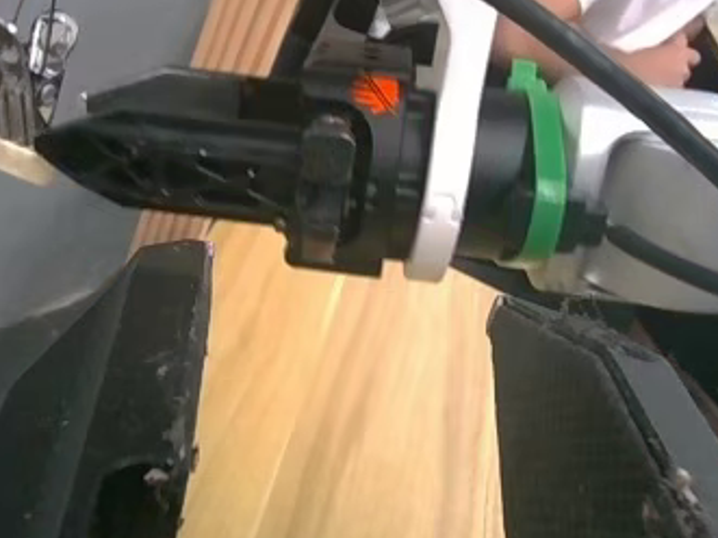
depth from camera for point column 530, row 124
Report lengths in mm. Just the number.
230
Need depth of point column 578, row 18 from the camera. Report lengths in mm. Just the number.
1059
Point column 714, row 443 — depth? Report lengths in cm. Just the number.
7.4
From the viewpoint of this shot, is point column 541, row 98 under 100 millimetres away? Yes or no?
no
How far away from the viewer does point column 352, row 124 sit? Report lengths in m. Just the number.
0.213
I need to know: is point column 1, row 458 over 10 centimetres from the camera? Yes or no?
no
